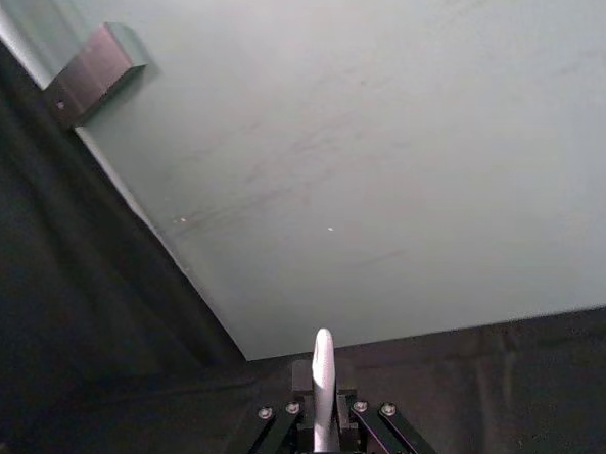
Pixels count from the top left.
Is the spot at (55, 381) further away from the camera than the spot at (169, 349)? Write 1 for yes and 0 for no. 0
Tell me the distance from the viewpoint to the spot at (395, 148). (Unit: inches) 25.7 inches
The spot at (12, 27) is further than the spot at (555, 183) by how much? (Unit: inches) 8.3 inches
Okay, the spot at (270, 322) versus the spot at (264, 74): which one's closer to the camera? the spot at (264, 74)
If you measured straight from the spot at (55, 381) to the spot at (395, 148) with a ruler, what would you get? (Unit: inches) 32.7 inches
